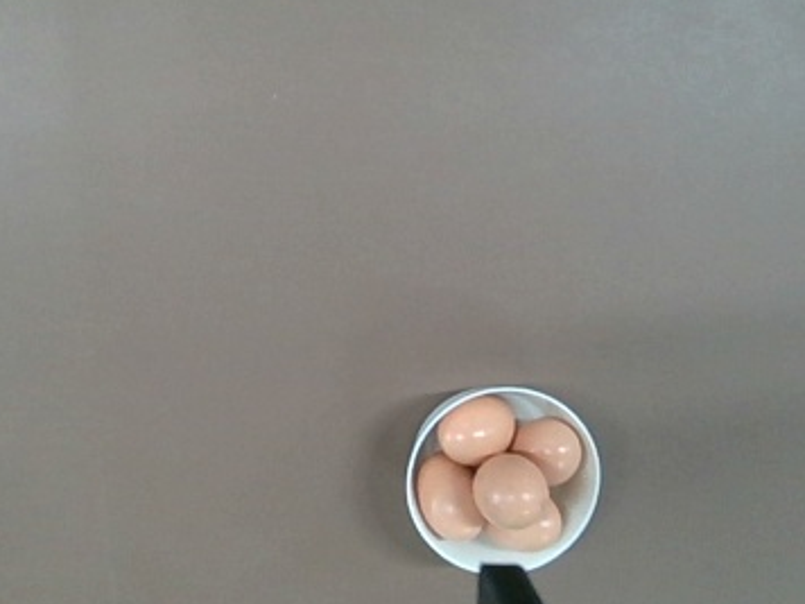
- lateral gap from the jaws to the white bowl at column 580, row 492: right: 198 millimeters
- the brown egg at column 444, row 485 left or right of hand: right
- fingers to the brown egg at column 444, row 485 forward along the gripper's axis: 357 millimeters
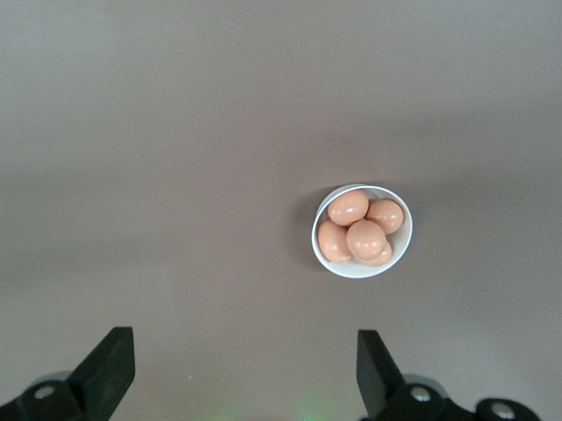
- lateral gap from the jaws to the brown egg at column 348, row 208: right: 99 millimeters
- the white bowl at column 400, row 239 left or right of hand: right
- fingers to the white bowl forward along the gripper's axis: 298 millimeters
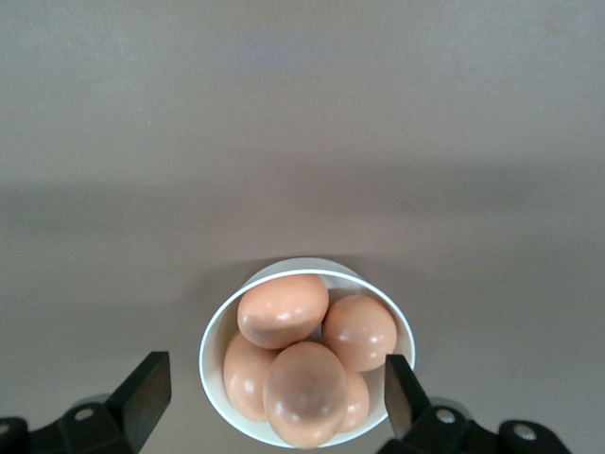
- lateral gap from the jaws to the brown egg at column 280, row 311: left: 2 millimeters
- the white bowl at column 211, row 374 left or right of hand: left
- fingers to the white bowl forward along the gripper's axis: 45 millimeters
